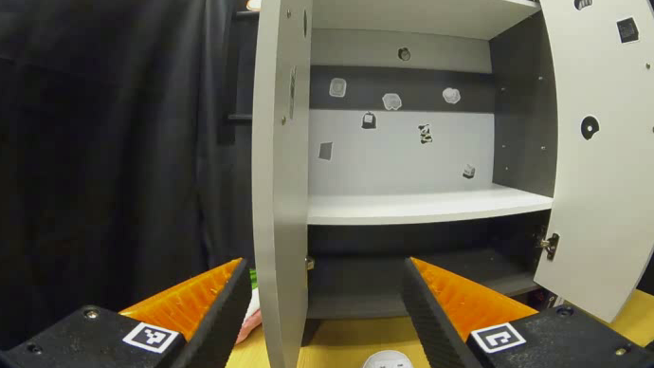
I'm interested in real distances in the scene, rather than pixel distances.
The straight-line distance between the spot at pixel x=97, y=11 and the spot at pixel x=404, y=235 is 94.0cm.
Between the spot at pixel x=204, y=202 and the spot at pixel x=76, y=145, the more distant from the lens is the spot at pixel x=204, y=202.
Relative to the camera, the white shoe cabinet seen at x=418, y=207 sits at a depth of 50.5cm.
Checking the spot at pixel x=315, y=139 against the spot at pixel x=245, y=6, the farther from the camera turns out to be the spot at pixel x=245, y=6.
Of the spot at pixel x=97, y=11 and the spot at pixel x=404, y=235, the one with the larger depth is the spot at pixel x=404, y=235.
